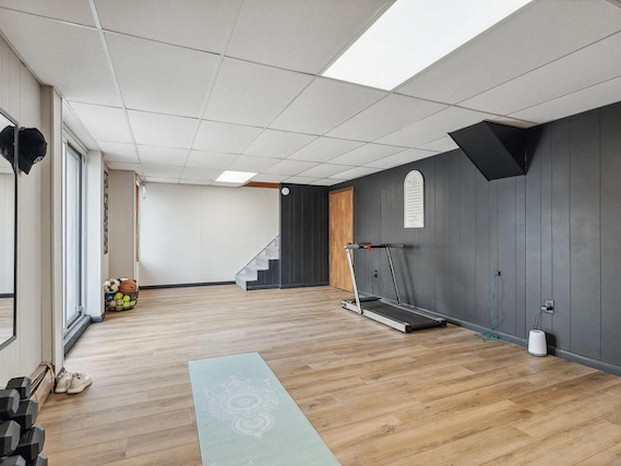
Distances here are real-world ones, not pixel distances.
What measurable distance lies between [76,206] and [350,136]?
156 inches

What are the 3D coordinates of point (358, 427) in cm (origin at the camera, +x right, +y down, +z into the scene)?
(33, 133, 230)

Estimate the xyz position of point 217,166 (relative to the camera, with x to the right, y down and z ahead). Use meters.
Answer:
(-1.65, -1.19, 6.01)

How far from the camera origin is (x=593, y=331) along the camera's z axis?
3258 millimetres

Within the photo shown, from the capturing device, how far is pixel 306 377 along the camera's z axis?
10.2 ft

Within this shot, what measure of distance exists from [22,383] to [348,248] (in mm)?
4839

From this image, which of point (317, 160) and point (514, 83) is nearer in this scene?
point (514, 83)

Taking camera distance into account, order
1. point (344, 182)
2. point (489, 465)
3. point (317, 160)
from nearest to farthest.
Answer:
point (489, 465) → point (317, 160) → point (344, 182)

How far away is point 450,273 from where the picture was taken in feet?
16.3

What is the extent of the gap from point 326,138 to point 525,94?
215 cm

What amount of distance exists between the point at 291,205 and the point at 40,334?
576 cm

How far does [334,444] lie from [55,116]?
345 centimetres

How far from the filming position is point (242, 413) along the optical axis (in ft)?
8.22

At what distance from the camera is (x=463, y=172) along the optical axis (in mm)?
4727

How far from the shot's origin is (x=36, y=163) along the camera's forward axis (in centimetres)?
260

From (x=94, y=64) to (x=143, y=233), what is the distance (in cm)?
606

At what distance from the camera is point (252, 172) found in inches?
262

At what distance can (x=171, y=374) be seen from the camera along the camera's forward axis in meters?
3.19

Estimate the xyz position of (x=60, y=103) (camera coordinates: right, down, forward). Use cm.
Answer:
(-225, -117, 308)

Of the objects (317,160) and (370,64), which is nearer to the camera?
(370,64)

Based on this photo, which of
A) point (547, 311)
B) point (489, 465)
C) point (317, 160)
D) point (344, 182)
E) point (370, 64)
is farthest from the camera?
point (344, 182)

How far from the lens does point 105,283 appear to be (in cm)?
558

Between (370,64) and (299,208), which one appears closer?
(370,64)
